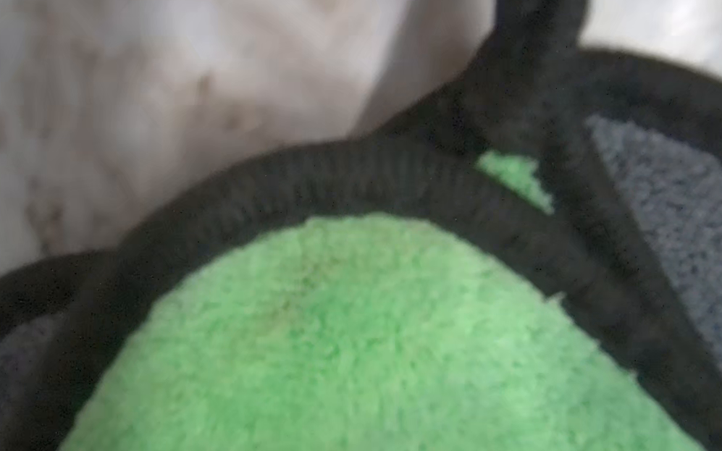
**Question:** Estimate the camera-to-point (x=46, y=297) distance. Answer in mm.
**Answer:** 71

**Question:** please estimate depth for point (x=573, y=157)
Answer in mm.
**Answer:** 66

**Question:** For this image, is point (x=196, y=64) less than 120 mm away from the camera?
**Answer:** yes

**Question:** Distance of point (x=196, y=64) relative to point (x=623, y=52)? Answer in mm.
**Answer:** 52

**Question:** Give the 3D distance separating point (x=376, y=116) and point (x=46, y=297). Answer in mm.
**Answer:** 56

